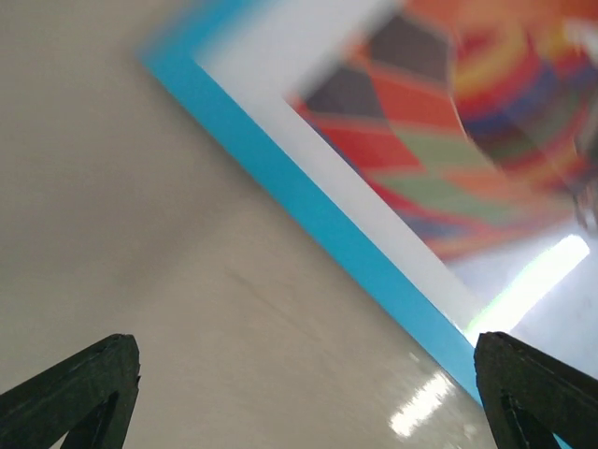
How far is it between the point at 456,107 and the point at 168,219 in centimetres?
17.2

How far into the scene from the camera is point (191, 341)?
19.9cm

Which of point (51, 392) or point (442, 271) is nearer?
point (51, 392)

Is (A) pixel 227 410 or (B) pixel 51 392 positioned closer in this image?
(B) pixel 51 392

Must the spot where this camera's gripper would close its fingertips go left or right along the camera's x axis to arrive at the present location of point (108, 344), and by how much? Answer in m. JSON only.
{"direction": "left", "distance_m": 0.046}

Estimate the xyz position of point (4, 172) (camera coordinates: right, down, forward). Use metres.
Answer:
(-0.158, -0.028, 0.193)

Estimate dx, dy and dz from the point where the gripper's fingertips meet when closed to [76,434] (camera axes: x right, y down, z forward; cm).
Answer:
(-5.0, 1.2, -1.6)

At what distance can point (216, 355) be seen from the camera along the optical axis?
0.654 feet

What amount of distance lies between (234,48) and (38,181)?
128 millimetres

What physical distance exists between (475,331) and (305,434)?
0.11 metres

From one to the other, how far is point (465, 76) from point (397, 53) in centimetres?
4.1

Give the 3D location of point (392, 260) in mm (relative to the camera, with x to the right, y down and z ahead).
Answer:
(51, 19, 200)

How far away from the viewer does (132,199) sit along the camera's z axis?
198 mm

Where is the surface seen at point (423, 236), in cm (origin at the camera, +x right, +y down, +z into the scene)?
(6.8, 0.6, 20.1)

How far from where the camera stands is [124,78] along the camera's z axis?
19.9 cm

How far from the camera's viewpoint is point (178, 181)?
20.0 centimetres

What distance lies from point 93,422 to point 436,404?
18.7 centimetres

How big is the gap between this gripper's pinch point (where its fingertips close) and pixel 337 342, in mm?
115

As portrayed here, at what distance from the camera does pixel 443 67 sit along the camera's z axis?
0.20 metres

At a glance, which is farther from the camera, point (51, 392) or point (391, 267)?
point (391, 267)

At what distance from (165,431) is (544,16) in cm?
31.6

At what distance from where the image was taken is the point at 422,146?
0.20m

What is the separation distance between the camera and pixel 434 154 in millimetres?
203

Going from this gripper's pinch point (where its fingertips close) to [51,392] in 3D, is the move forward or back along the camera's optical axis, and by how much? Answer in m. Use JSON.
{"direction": "back", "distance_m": 0.031}

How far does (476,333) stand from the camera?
0.662 ft
